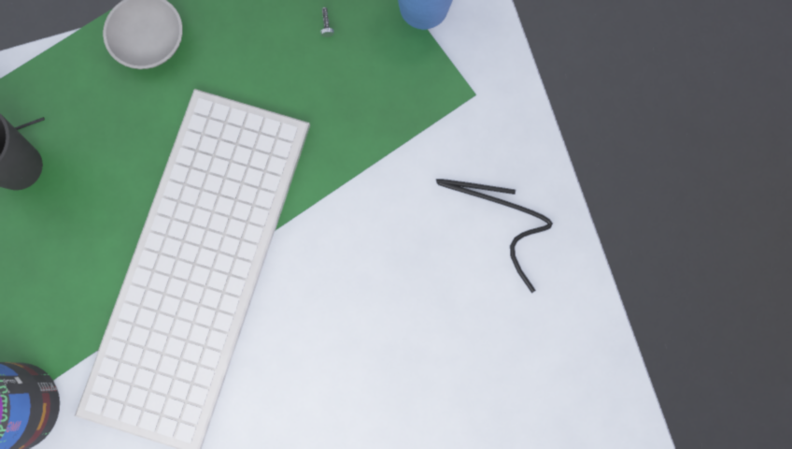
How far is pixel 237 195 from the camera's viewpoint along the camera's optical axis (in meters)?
0.840

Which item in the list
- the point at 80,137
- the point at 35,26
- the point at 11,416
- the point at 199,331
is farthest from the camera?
the point at 35,26

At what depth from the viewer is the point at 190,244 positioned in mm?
830

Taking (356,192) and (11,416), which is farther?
(356,192)

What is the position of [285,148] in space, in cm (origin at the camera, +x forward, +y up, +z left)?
(84.6, 8.0, 11.7)

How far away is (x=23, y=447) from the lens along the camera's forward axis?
77.2 cm

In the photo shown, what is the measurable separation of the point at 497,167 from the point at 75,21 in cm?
130.9

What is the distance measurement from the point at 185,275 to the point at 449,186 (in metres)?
0.290

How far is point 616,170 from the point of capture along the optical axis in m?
1.743

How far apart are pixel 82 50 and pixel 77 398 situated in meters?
0.375

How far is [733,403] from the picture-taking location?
1655 mm

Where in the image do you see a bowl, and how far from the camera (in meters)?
[143,33], 0.882 meters

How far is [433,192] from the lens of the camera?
0.859 meters

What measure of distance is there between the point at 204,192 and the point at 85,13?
3.840 feet

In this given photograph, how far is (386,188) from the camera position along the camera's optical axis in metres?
0.859

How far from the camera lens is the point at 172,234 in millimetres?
829

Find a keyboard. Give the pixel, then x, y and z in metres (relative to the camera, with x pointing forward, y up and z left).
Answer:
(193,272), at (0.822, -0.049, 0.207)

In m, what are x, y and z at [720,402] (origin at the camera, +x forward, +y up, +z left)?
(1.655, -0.368, -0.670)

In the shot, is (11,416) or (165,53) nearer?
(11,416)
